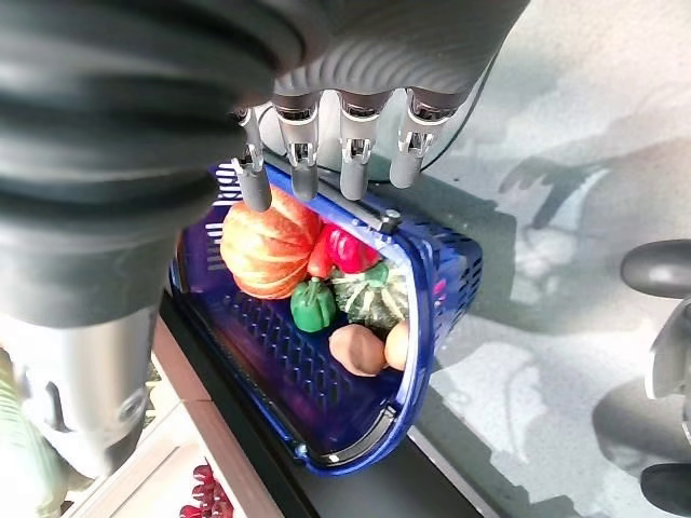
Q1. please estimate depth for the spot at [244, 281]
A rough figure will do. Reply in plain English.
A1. Close to 537 mm.

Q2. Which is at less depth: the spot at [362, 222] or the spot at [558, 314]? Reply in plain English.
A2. The spot at [362, 222], it seems.

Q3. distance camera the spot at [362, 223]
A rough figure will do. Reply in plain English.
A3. The spot at [362, 223] sits about 293 mm away.

